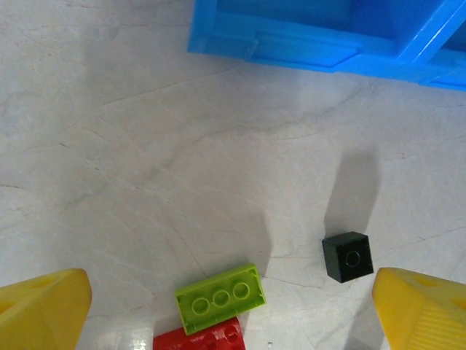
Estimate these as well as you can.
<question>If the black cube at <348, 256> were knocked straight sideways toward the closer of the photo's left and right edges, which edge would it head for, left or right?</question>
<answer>Right</answer>
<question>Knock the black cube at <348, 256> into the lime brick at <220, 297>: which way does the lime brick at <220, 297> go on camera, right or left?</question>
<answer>Left</answer>
